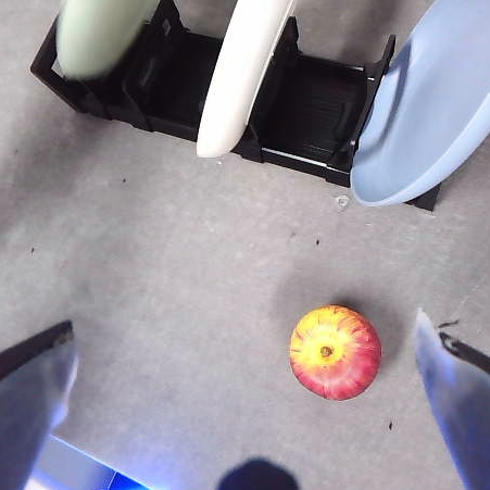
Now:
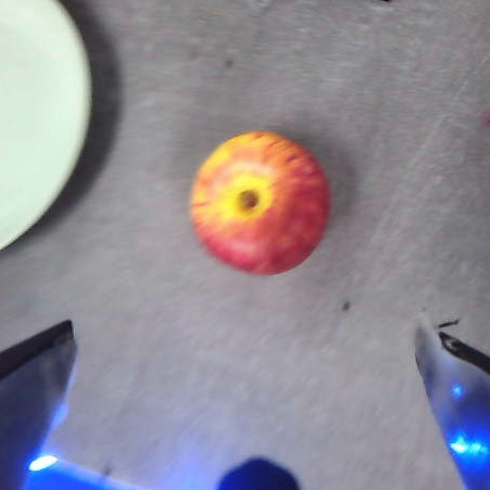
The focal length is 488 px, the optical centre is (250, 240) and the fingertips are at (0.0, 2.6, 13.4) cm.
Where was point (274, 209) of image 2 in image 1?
[342, 361]
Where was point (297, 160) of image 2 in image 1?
[359, 331]
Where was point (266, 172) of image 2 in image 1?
[339, 336]
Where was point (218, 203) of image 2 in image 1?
[307, 352]
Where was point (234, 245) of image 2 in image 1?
[315, 380]
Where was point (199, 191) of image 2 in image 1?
[295, 341]
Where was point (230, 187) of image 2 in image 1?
[315, 342]
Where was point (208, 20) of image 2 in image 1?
[305, 211]
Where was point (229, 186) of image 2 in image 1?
[315, 342]
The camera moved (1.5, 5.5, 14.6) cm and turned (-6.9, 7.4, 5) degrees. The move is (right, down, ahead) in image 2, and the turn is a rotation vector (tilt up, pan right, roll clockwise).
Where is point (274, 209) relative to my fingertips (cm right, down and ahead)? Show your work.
Match in image 1: (342, 361)
Lens distortion: small
Corrected for the turn = (342, 361) rotated by (6.9, -7.4, -5) degrees = (284, 293)
Parallax in y = 293 - 209 = 84 px
Pixels from centre = 293 - 240 = 53 px
Depth = (focal length * move down - pixels from centre * move ahead) / parallax = (488 * 5.5 - 53 * 14.6) / 84 = (2684 - 773.8) / 84 = 1910.2 / 84 = 22.7 cm
Right of the camera = (x - centre x) * depth / focal length = (274 - 250) * 22.7 / 488 = 1.1 cm
Down from the camera = (y - centre y) * depth / focal length = (209 - 240) * 22.7 / 488 = -1.4 cm
Offset = (right, down, depth) - fingertips = (1.1, -1.4, 22.7) - (0.0, 2.6, 13.4) = (1.1, -4.0, 9.3) cm
Between the fingers? no
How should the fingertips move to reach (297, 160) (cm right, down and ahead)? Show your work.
Match in image 1: (359, 331)
Lens distortion: small
Corrected for the turn = (359, 331) rotated by (6.9, -7.4, -5) degrees = (298, 263)
Parallax in y = 263 - 160 = 103 px
Pixels from centre = 263 - 240 = 23 px
Depth = (focal length * move down - pixels from centre * move ahead) / parallax = (488 * 5.5 - 23 * 14.6) / 103 = (2684 - 335.8) / 103 = 2348.2 / 103 = 22.8 cm
Right of the camera = (x - centre x) * depth / focal length = (297 - 250) * 22.8 / 488 = 2.2 cm
Down from the camera = (y - centre y) * depth / focal length = (160 - 240) * 22.8 / 488 = -3.7 cm
Offset = (right, down, depth) - fingertips = (2.2, -3.7, 22.8) - (0.0, 2.6, 13.4) = (2.2, -6.3, 9.4) cm
Between the fingers? no
